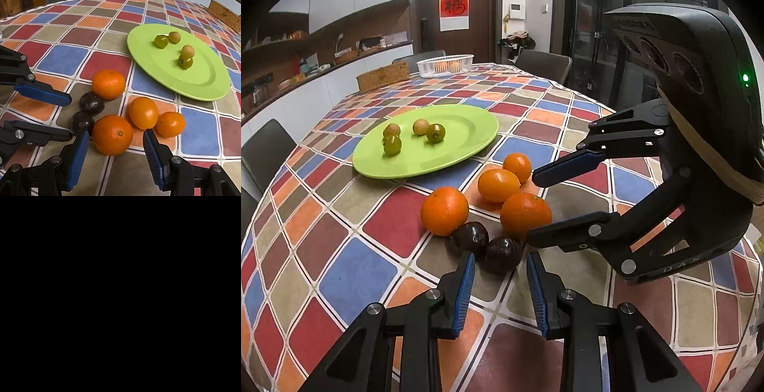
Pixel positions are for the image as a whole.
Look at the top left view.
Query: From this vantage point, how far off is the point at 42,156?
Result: 127mm.
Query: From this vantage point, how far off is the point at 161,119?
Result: 152mm.
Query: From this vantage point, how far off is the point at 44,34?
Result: 257mm.
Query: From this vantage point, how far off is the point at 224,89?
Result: 204mm.
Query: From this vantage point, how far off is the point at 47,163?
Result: 72mm.
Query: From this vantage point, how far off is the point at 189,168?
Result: 70mm.
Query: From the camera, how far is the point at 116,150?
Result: 124mm.
